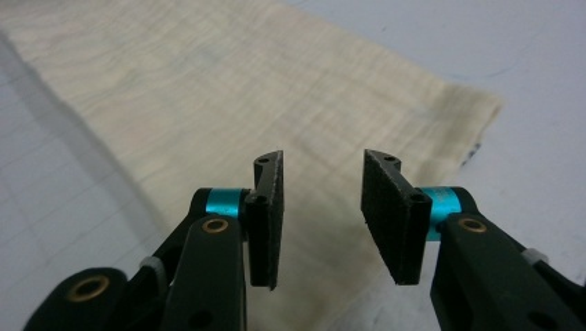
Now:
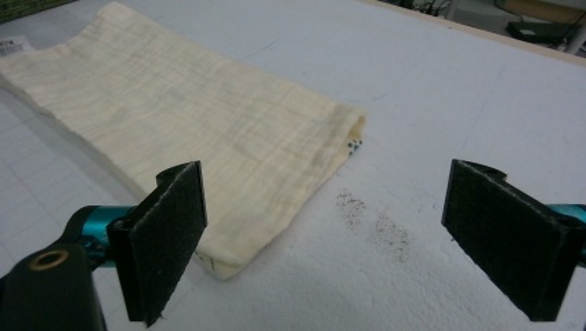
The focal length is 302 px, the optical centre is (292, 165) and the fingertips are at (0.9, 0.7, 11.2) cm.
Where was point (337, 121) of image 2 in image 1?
[456, 115]
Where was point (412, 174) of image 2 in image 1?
[560, 207]
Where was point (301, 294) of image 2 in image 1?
out of view
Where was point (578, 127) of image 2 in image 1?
out of view
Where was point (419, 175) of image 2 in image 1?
[572, 211]
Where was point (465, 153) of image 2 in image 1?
out of view
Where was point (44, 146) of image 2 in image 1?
[33, 120]
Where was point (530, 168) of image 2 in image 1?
out of view
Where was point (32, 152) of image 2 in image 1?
[17, 127]
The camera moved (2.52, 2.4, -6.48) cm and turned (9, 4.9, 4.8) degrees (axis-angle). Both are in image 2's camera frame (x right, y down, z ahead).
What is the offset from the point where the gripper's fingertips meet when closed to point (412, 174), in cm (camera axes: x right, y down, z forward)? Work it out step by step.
Match in image 1: (560, 207)
Lens distortion: small
Corrected for the turn = (560, 207) rotated by (-9, -4.9, -4.8) degrees = (528, 231)
Shift in x = 528 - 412 = 116 px
Pixels from centre = 528 - 292 = 236 px
Depth = (focal length * move right - pixels from centre * move ahead) / shift = (302 * 2.52 - 236 * (-6.48)) / 116 = (761.04 - (-1529.28)) / 116 = 2290.32 / 116 = 19.7 cm
Right of the camera = (x - centre x) * depth / focal length = (412 - 292) * 19.7 / 302 = 7.8 cm
Down from the camera = (y - centre y) * depth / focal length = (174 - 165) * 19.7 / 302 = 0.6 cm
Offset = (right, down, depth) - fingertips = (7.8, 0.6, 19.7) - (0.9, 0.7, 11.2) = (6.9, -0.1, 8.5) cm
Between the fingers? no
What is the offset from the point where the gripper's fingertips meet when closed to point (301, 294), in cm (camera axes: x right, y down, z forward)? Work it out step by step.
Match in image 1: out of view, so can't triangulate
Depth ~ 14.6 cm
Right of the camera = (x - centre x) * depth / focal length = (301 - 292) * 14.6 / 302 = 0.4 cm
Down from the camera = (y - centre y) * depth / focal length = (294 - 165) * 14.6 / 302 = 6.2 cm
Offset = (right, down, depth) - fingertips = (0.4, 6.2, 14.6) - (0.9, 0.7, 11.2) = (-0.5, 5.5, 3.4) cm
Between the fingers? no
